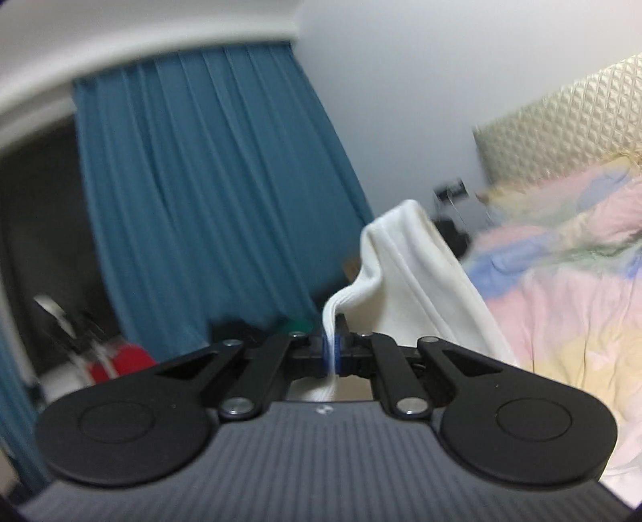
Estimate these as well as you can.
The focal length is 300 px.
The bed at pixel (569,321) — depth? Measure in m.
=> ~0.394 meters
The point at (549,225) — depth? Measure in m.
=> ~0.709 meters
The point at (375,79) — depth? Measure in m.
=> ~1.573 meters
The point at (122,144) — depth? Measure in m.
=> ~1.318 meters
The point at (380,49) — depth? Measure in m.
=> ~1.444 meters
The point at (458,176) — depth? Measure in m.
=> ~1.420 meters
